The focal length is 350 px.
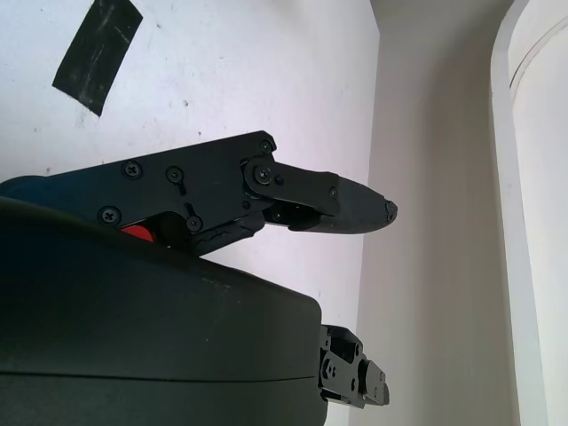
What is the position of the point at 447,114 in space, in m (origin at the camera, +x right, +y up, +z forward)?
(0.383, 0.243, 0.852)

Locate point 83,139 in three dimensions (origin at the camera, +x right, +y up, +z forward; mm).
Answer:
(-120, 43, 201)

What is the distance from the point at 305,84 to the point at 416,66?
1.936 ft

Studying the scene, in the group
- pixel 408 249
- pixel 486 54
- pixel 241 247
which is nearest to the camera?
pixel 241 247

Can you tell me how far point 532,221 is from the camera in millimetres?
716

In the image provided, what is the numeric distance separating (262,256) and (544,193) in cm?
68.1

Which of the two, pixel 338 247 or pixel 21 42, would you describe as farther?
pixel 338 247

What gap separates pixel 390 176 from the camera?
82.6 cm

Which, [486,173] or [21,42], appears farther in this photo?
[486,173]

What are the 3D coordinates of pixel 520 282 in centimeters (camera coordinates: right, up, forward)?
(35.2, -10.6, 53.2)

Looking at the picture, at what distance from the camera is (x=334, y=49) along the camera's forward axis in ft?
1.949

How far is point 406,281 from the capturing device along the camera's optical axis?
710mm

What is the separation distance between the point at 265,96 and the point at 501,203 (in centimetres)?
45.7

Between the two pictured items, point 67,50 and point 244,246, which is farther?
point 244,246

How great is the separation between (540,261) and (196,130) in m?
0.701

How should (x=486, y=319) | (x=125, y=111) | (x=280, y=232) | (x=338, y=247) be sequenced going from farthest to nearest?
(x=486, y=319) → (x=338, y=247) → (x=280, y=232) → (x=125, y=111)

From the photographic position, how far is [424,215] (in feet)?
2.498

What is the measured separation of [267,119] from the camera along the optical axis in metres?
0.394

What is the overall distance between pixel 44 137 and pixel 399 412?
2.168 ft

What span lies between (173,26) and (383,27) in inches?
36.30

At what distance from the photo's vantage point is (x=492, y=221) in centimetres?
70.6

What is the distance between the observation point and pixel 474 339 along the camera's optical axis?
61.5 centimetres

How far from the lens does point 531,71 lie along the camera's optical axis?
86.6 centimetres
